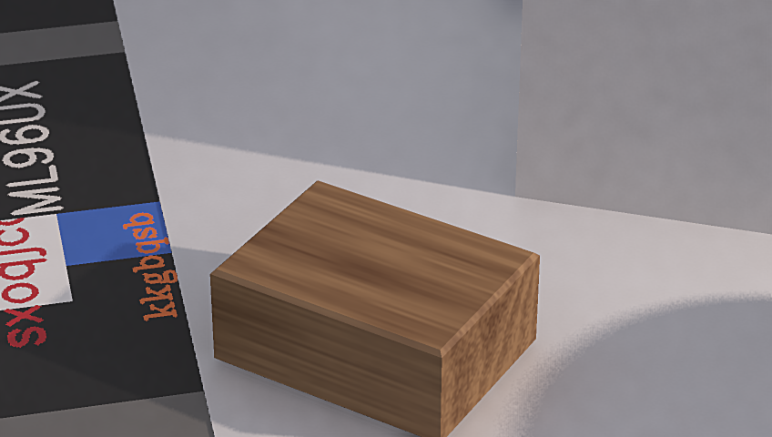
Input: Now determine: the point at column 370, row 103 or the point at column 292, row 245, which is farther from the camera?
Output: the point at column 370, row 103
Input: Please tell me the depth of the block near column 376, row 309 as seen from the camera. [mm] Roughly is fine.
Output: 507 millimeters
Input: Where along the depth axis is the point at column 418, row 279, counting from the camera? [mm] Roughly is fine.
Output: 516 millimeters
